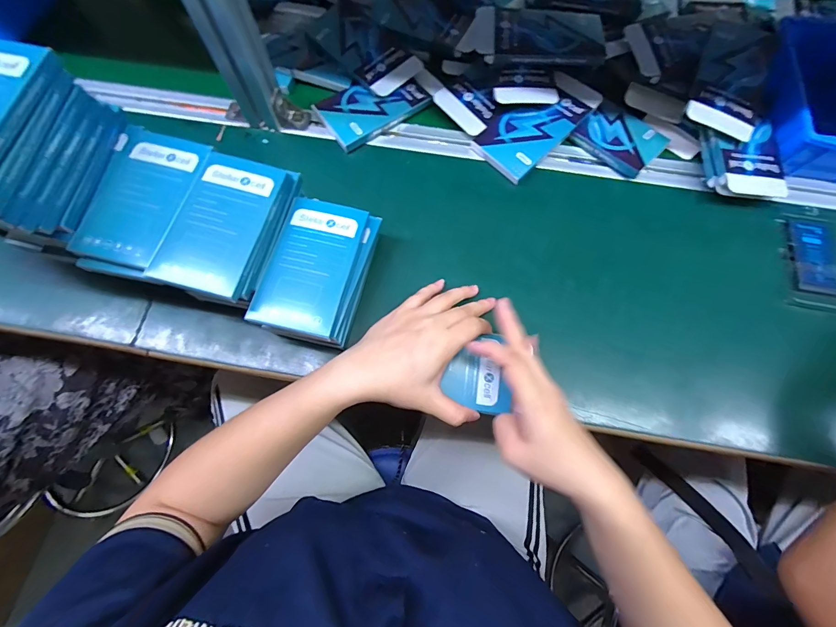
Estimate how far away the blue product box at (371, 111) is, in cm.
44.5
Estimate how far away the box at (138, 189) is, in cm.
32.5
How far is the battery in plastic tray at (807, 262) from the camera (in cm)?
39.1
